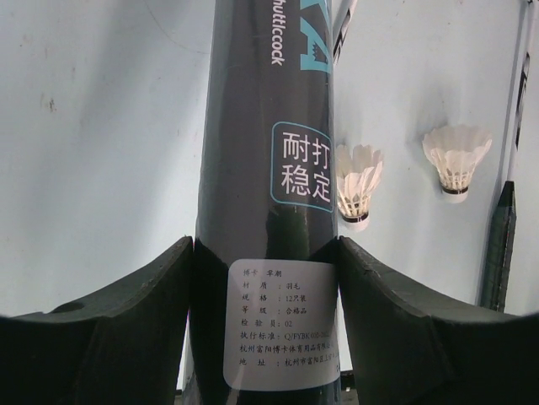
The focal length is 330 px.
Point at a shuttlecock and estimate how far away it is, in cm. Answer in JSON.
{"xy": [456, 149], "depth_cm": 32.6}
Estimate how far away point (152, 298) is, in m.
0.089
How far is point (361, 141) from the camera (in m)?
0.339
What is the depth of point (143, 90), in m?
0.260
